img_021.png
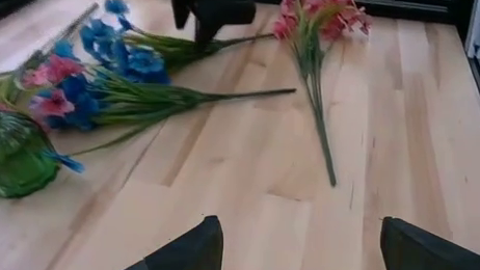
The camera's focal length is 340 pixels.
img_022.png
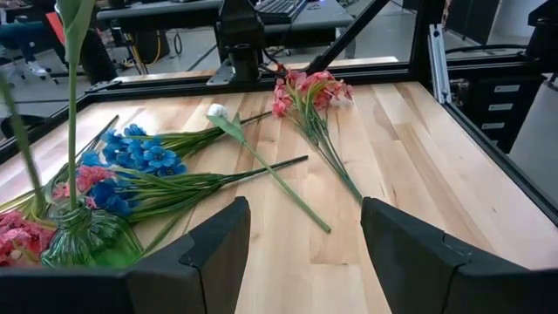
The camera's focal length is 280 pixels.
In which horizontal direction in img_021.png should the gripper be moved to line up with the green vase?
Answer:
Left
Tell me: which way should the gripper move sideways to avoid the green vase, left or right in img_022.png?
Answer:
Right
